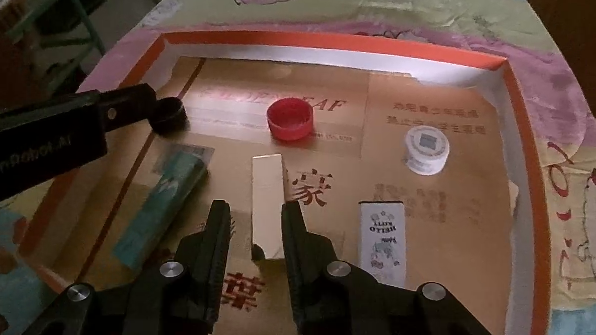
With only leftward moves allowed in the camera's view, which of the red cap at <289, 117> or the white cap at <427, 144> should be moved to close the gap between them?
the white cap
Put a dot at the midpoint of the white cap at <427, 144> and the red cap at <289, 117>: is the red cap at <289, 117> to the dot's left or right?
left
